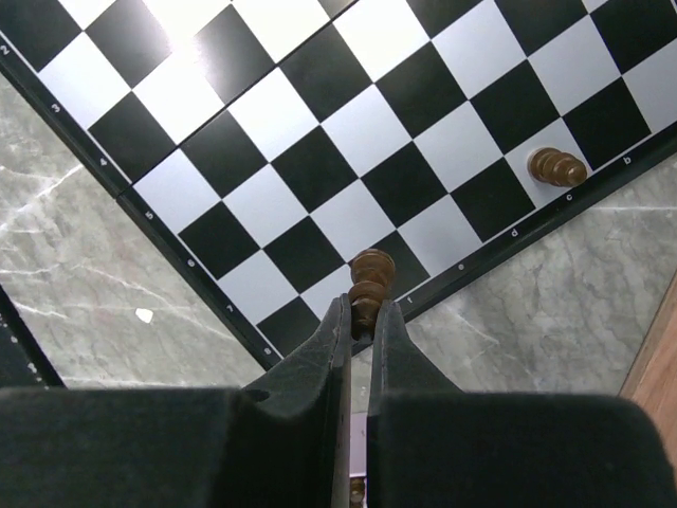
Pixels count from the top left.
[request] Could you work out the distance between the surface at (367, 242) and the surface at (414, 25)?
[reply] 104 mm
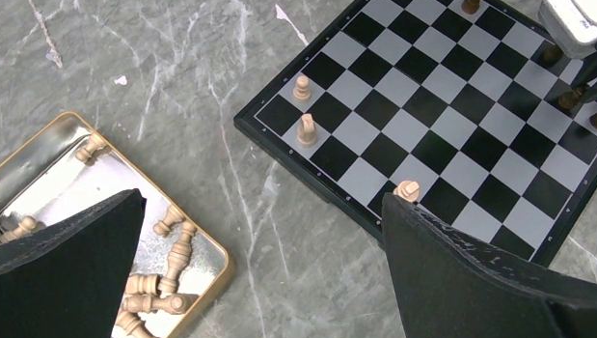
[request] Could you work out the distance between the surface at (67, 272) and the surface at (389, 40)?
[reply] 378 mm
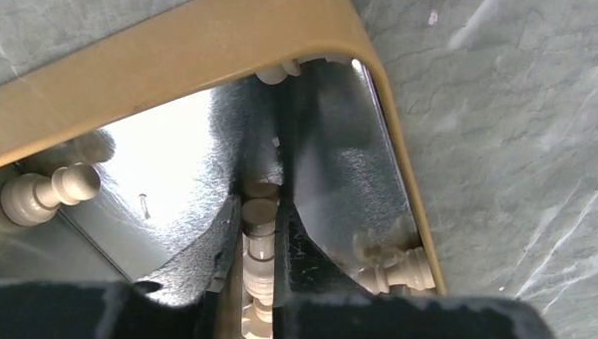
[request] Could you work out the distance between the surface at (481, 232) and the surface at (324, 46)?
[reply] 133 mm
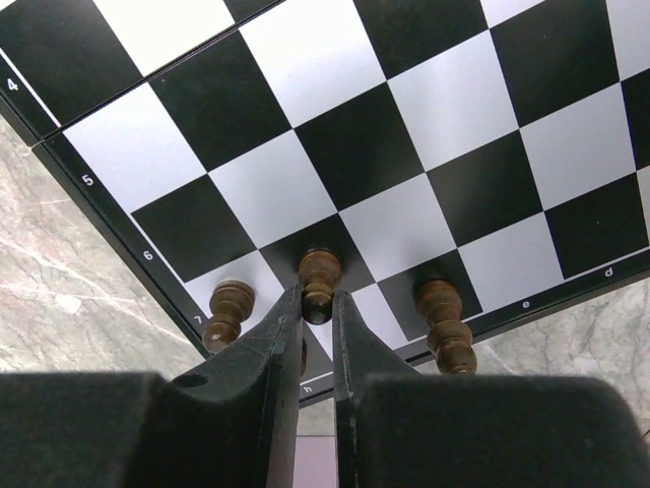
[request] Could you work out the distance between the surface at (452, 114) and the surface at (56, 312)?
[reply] 178 mm
